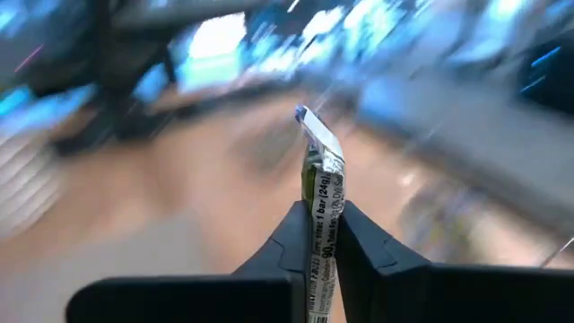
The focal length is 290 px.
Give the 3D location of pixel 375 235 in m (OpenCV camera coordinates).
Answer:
(0.021, 0.019, 0.075)

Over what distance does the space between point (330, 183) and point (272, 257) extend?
0.112ft

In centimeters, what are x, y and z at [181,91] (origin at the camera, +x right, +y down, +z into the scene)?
(-24.7, -15.8, 64.3)

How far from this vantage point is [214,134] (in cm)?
53.3

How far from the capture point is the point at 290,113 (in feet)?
1.892

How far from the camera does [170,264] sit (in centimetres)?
32.3

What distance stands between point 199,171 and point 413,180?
1.047 ft

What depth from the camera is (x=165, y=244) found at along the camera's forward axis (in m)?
0.344

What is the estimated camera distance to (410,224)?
0.355 m

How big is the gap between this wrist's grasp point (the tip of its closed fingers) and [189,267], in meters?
0.261

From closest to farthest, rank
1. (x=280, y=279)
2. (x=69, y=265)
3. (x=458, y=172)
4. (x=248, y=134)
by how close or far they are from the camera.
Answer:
(x=280, y=279)
(x=69, y=265)
(x=458, y=172)
(x=248, y=134)

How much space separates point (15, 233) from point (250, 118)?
1.249 ft

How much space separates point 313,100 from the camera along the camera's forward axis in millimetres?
625

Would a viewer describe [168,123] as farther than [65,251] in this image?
Yes

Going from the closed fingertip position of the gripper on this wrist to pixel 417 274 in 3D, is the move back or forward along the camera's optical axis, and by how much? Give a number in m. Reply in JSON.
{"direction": "back", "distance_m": 0.070}

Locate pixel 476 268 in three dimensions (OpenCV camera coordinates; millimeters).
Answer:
(23, 13, 37)

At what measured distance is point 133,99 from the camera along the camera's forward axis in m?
0.516

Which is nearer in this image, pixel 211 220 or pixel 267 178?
pixel 211 220

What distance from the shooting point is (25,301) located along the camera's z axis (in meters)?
0.293

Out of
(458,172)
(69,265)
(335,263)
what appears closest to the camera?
(335,263)

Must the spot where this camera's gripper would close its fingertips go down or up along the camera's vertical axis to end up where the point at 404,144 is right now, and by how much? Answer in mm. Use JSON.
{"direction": "up", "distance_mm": 51}

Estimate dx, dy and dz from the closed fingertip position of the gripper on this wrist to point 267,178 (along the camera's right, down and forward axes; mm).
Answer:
(-48, 4, 322)

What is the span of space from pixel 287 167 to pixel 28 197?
1.128ft

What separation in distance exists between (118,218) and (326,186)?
1.243ft

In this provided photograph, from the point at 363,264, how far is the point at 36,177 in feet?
1.700

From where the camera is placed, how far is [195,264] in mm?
322
